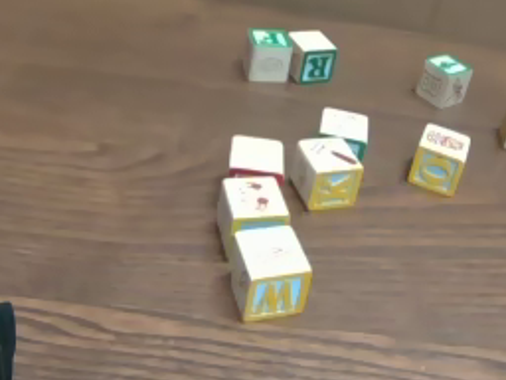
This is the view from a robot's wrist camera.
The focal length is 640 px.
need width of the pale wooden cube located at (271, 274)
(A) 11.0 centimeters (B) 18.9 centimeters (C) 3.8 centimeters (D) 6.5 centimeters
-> C
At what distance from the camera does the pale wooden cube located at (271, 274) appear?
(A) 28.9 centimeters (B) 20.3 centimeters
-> A
